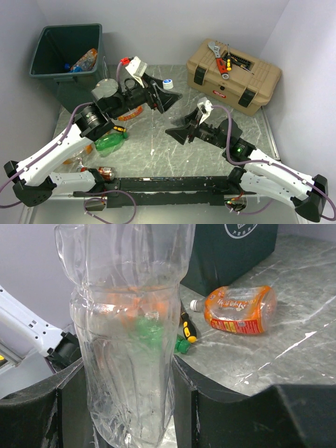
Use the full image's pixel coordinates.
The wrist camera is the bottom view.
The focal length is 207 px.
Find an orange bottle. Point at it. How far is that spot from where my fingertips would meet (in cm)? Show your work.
Where the fingertips would meet: pixel (132, 358), depth ≈ 14.9 cm
Orange bottle: pixel (240, 309), depth ≈ 45.8 cm
Ahead = object depth - fingertip depth = 45.8 - 14.9 = 30.9 cm
Right of the fingertips ≈ 22.7 cm
Down from the fingertips ≈ -6.9 cm
Straight-line distance = √(ahead² + right² + down²) = √(30.9² + 22.7² + (-6.9)²) = 39.0 cm
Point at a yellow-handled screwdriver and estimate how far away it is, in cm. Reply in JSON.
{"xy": [188, 329], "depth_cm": 50.7}
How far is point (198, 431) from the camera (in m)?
0.073
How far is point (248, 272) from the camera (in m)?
0.599
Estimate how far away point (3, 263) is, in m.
0.590
